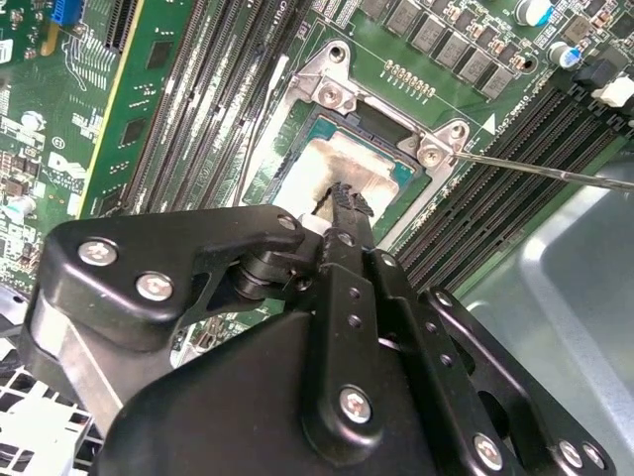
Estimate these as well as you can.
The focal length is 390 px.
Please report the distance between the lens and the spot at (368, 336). approx. 8.0cm
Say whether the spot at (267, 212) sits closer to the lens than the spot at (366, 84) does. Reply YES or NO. YES
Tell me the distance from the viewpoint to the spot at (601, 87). approx. 12.8cm
